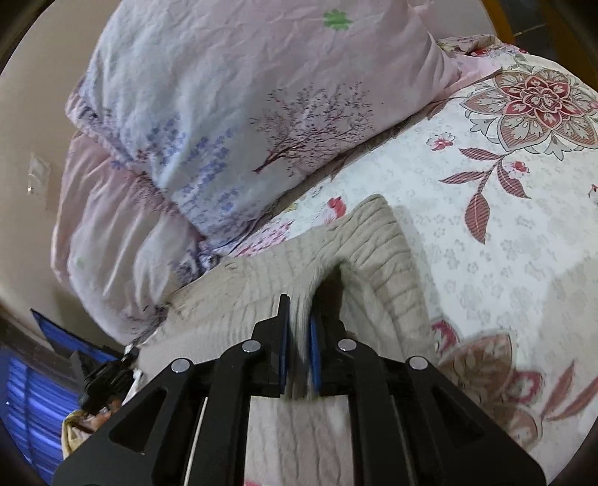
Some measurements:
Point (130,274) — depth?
Its depth is about 30.8 centimeters.
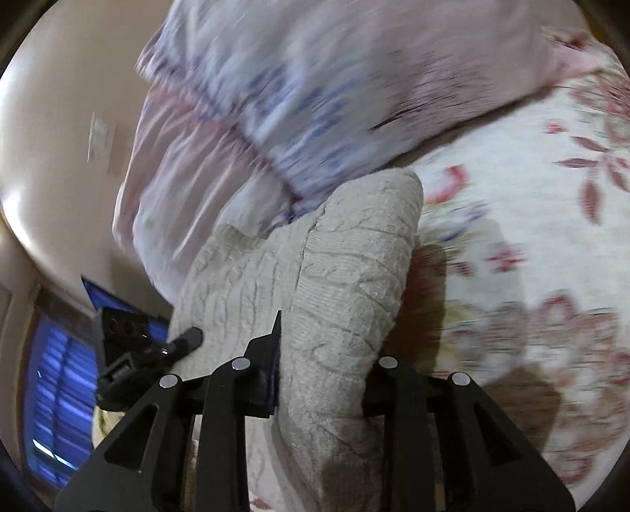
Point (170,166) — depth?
Its depth is about 29.3 centimeters.
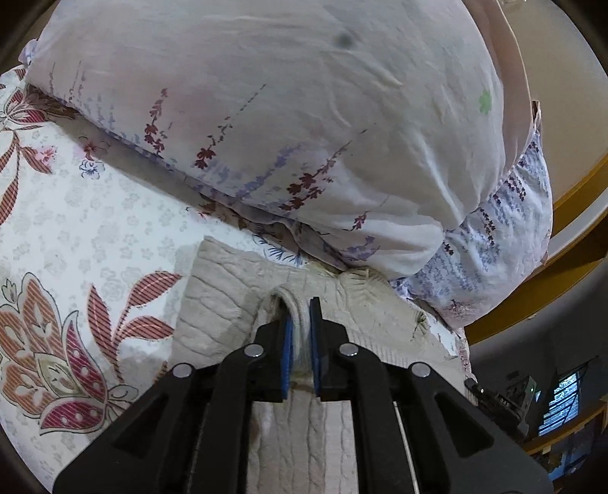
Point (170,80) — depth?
Its depth is about 8.0 centimeters.
